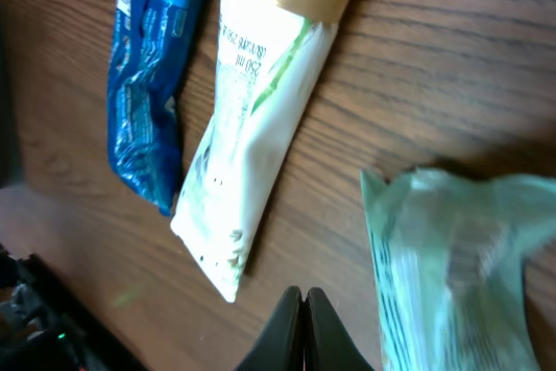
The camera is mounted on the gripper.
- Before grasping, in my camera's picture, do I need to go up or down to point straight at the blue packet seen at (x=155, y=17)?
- Up
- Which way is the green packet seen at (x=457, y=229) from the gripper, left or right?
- Right
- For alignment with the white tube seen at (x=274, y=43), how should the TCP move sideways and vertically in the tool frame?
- 0.011 meters to the left, 0.066 meters up
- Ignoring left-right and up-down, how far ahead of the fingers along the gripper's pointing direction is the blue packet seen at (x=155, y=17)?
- Approx. 0.121 meters
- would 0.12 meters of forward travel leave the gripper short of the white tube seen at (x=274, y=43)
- No
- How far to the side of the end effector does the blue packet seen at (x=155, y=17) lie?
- 0.077 meters to the left
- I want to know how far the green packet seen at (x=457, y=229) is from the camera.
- Approx. 0.115 meters
